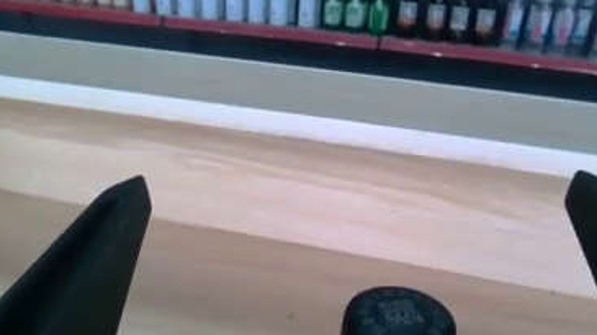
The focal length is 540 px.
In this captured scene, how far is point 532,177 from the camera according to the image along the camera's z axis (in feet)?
1.388

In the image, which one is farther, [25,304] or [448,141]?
[448,141]

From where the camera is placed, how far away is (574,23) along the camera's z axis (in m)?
1.607

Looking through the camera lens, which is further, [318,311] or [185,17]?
[185,17]

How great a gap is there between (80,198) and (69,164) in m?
0.040

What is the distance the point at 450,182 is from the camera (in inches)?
17.37

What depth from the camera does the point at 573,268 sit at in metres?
0.446

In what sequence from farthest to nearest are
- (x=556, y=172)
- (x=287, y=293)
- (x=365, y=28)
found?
(x=365, y=28) > (x=287, y=293) > (x=556, y=172)

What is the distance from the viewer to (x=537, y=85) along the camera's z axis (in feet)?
5.740

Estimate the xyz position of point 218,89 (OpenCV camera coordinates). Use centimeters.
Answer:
(-6.3, -6.1, 43.3)

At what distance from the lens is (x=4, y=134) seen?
0.558 m

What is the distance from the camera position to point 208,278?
459 mm

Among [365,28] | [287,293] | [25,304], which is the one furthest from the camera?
[365,28]

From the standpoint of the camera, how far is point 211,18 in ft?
6.382

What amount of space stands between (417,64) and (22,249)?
1.569 metres

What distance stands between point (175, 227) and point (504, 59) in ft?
4.507

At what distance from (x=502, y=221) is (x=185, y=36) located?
1813 millimetres

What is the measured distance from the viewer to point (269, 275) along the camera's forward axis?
468 millimetres

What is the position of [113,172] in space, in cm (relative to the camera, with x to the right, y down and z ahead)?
(-17.9, 0.6, 53.2)

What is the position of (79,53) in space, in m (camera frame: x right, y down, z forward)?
(-0.198, -0.102, 0.507)

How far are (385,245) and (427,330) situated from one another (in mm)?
355

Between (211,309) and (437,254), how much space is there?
8.02 inches

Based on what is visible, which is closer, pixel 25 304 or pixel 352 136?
pixel 25 304
